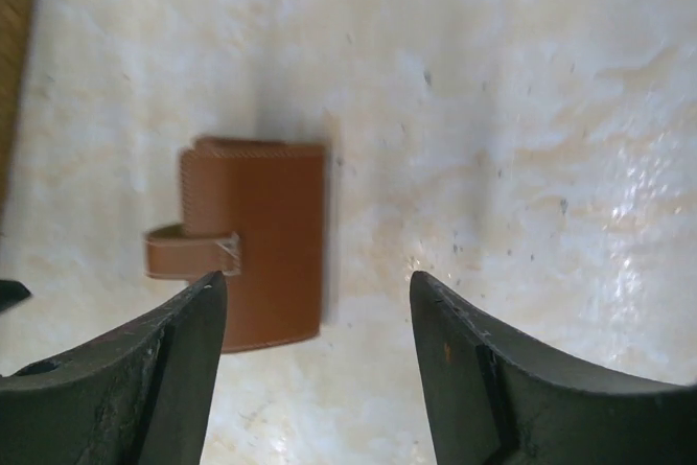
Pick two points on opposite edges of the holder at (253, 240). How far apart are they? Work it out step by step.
Physical size ≈ 10.7 cm
Opposite edges: (232, 352), (238, 139)
Size in the image = √((238 − 232)² + (352 − 139)²) = 213 px
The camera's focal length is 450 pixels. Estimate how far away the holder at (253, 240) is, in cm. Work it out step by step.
Depth = focal length × physical size ÷ size in the image = 450 × 10.7 ÷ 213 = 22.6 cm
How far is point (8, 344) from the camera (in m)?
0.382
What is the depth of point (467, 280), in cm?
22.5
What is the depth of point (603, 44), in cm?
18.4
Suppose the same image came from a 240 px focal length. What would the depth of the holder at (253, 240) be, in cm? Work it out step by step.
Depth = focal length × physical size ÷ size in the image = 240 × 10.7 ÷ 213 = 12.1 cm
